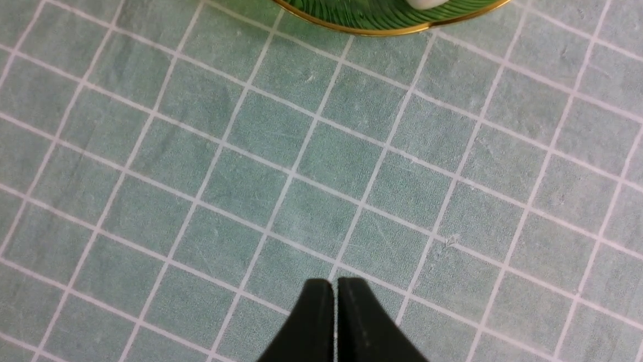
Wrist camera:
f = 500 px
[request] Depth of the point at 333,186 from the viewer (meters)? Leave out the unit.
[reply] 0.317
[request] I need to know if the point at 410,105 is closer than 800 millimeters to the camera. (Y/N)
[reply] Y
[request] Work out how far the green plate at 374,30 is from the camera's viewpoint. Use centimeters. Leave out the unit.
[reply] 28.6
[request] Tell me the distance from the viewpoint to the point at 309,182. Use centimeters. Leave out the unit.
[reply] 31.6
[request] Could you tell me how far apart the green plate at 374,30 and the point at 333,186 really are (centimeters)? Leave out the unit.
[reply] 9.7
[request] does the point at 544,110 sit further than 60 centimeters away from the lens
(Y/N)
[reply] N
